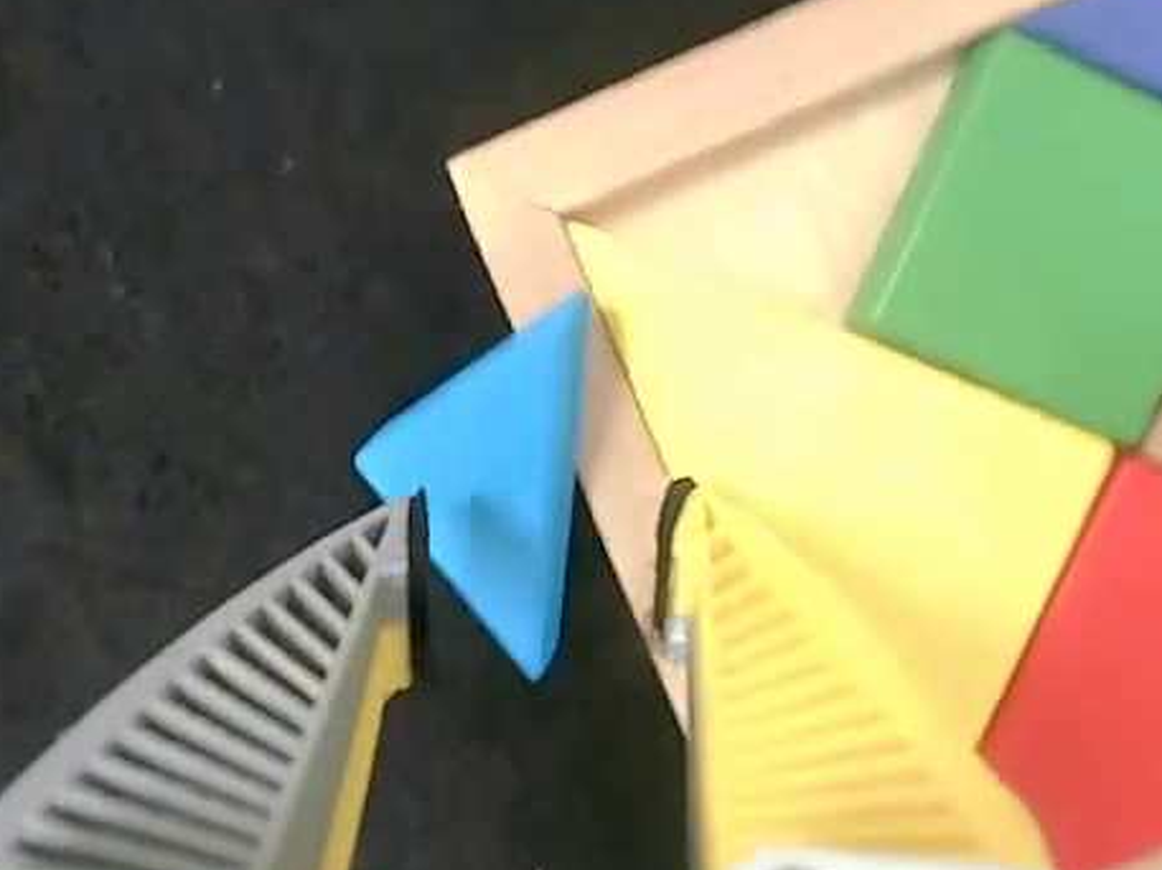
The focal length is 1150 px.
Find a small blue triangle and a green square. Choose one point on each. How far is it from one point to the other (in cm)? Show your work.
Small blue triangle: at (492, 443), depth ≈ 13.1 cm
Green square: at (1074, 214), depth ≈ 13.1 cm
Offset in the image plane ≈ 7.1 cm
Depth offset = 13.1 - 13.1 = 0.0 cm
Total distance = sqrt(offset in the image plane^2 + depth offset^2) = sqrt(7.1^2 + 0.0^2) = 7.1 cm
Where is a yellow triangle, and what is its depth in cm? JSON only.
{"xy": [944, 499], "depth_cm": 13.9}
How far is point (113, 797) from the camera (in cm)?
8.5
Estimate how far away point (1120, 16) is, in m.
0.129
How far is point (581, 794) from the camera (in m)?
0.145
